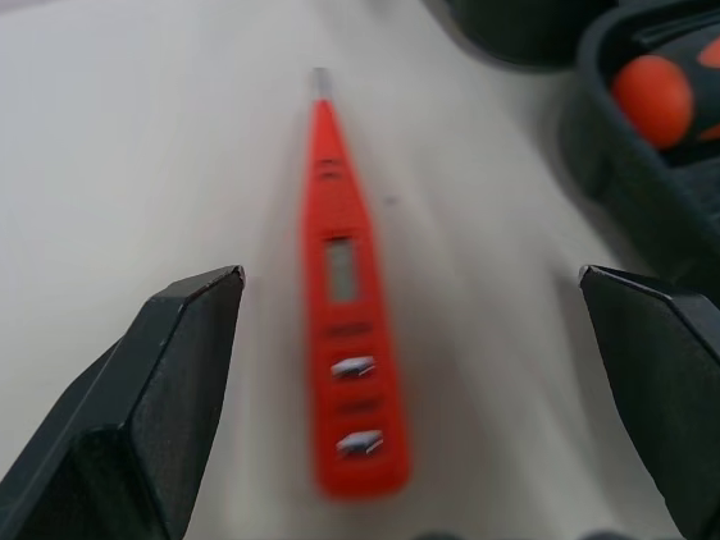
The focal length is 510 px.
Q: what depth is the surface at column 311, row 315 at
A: 10.3 centimeters.
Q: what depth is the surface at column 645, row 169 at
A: 9.9 centimeters.
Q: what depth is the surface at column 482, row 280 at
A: 11.3 centimeters.
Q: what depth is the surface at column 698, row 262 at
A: 9.5 centimeters.
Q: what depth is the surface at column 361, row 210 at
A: 11.6 centimeters.
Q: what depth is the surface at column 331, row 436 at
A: 9.1 centimeters.
